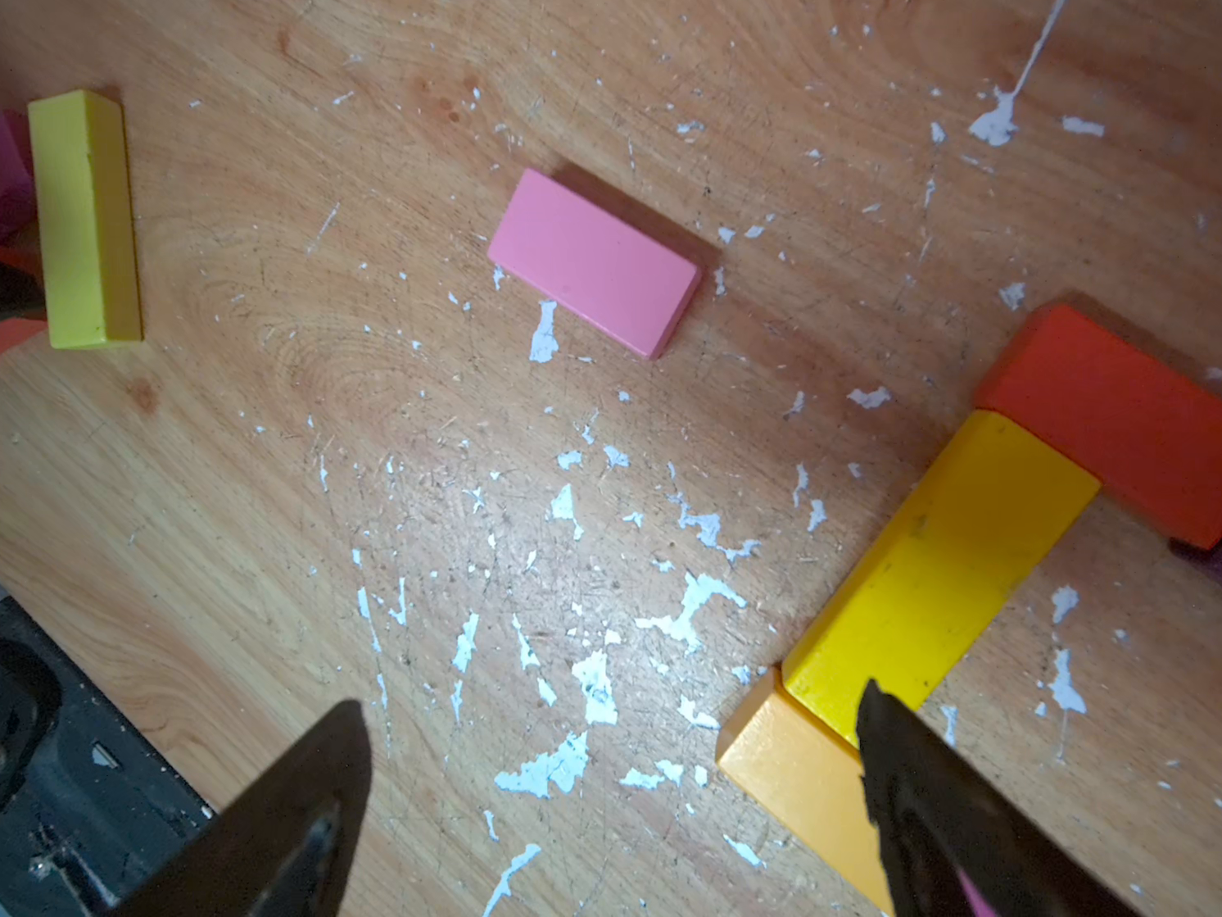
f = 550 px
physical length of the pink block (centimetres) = 6
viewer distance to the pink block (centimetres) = 16
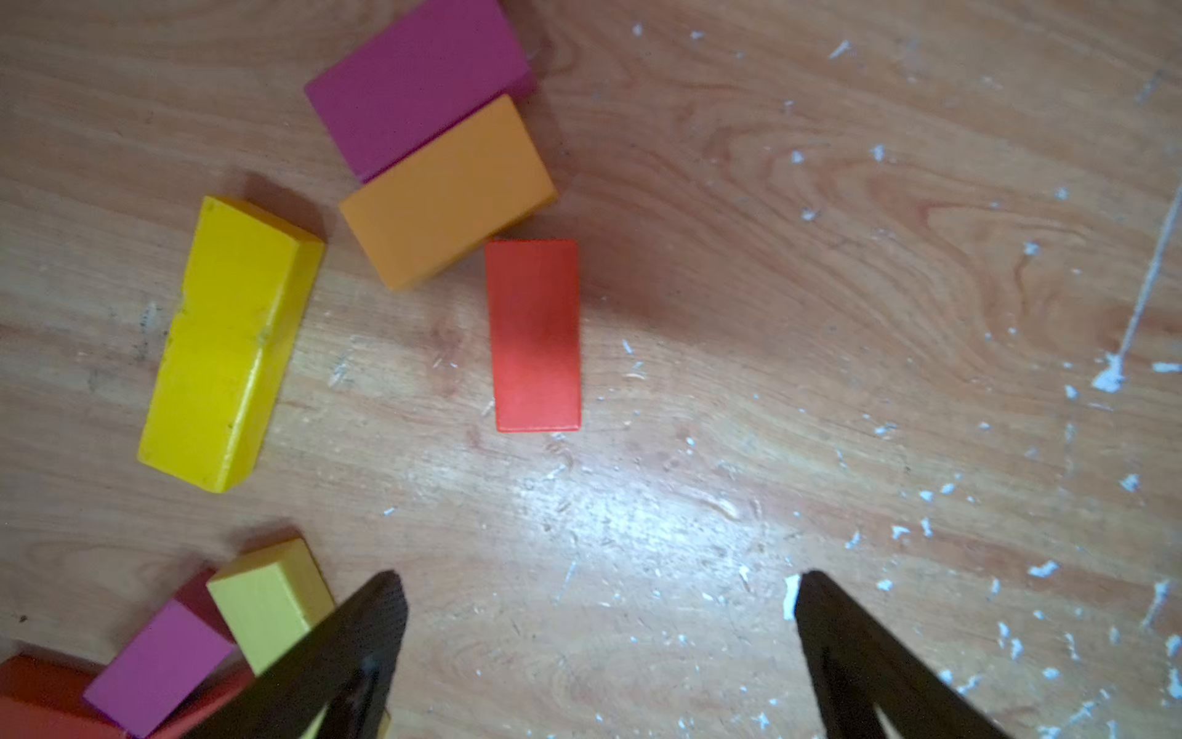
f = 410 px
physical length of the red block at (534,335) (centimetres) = 6
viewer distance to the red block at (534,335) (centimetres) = 13
